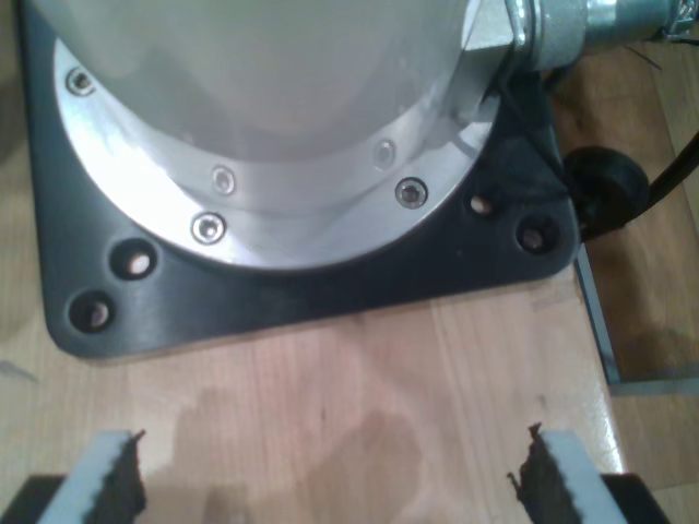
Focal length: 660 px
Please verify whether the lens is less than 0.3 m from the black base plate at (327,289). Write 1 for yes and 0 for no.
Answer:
1
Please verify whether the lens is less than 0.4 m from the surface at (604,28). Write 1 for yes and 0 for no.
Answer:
1
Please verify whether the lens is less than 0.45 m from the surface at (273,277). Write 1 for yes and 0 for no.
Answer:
1
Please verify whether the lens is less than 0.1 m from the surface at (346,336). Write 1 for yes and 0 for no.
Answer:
0
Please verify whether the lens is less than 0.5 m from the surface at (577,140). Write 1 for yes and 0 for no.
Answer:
0
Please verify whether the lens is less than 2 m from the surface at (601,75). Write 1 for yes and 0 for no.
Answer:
1
